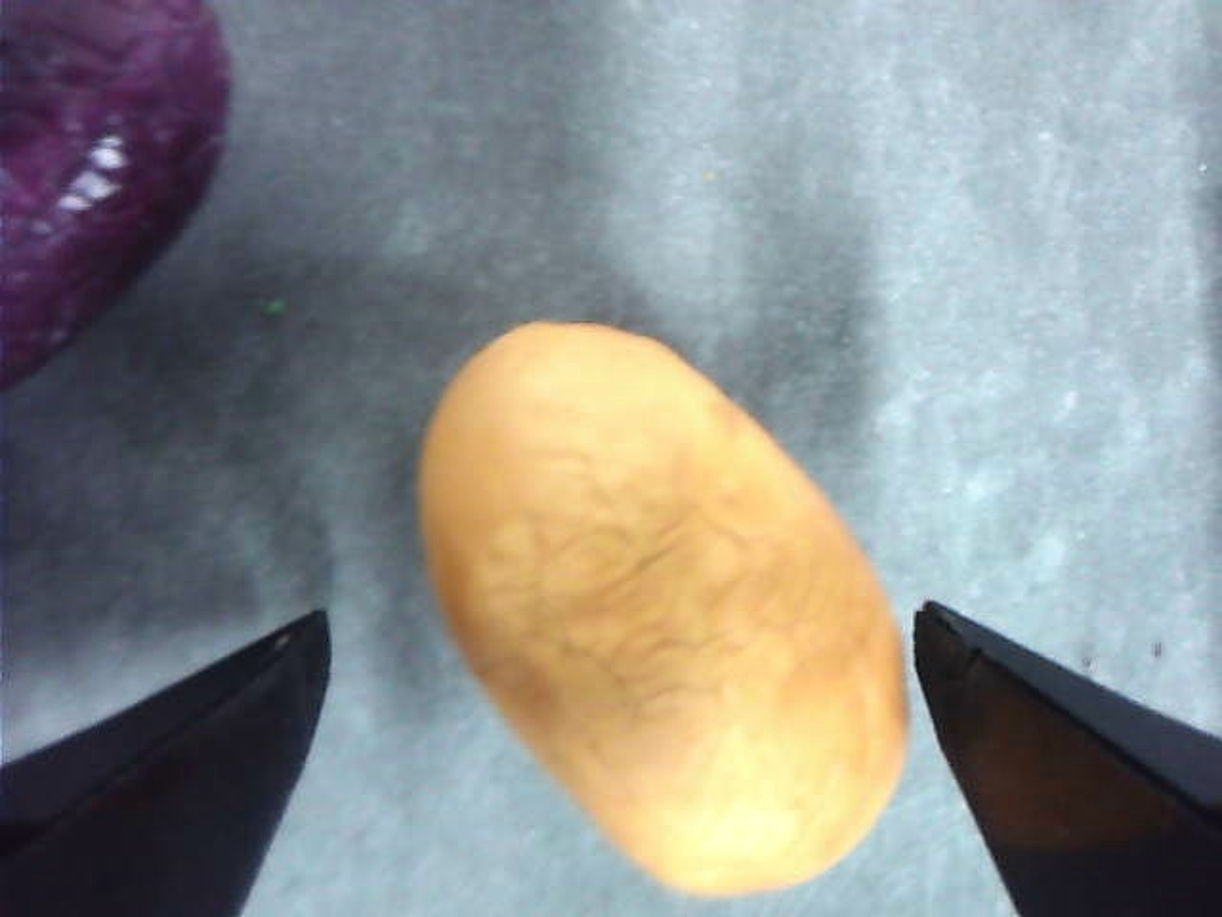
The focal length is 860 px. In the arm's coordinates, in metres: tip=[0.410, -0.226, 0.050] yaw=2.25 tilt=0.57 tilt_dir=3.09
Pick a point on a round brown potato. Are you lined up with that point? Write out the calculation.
Round brown potato: pixel (659, 600)
Where the gripper would land: (624, 635)
Gap right in the image ≈ -0.005 m, after correcting for the viewing angle (in raw pixels, the point is right of the landing spot)
Gap up in the image ≈ 0.008 m
Image right, in the arm's axes = (cos(yaw), sin(yaw)) = (cos(2.25), sin(2.25)) = (-0.628, 0.778)
Image up, in the arm's axes = (-sin(yaw), cos(yaw)) = (-0.778, -0.628)
Move = gap right × image right + gap up × image up = -0.005 × (-0.628, 0.778) + 0.008 × (-0.778, -0.628) = (-0.003, -0.009) m
Goal = tip + move = (0.410, -0.226) + (-0.003, -0.009) = (0.407, -0.235) m
Distance to move = √((-0.003)² + (-0.009)²) = 0.009 m
Lined up (within 0.02 m)? 0.009 < 0.02, so yes
